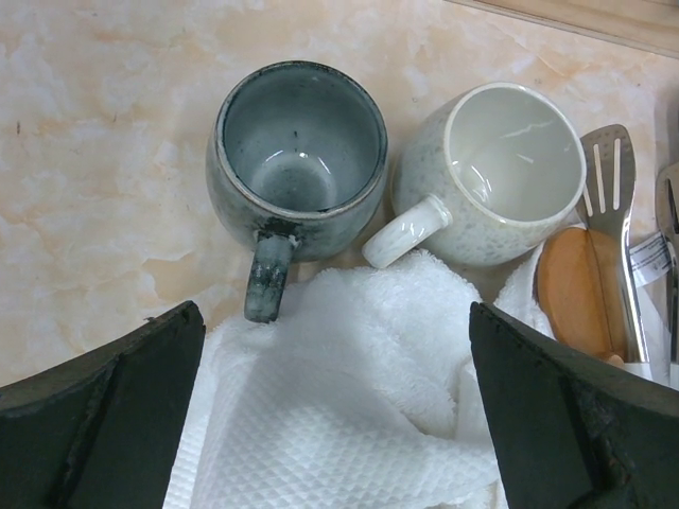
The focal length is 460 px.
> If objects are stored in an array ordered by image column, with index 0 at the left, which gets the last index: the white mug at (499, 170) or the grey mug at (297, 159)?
the white mug
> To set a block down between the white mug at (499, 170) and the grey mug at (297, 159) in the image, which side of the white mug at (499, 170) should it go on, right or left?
left
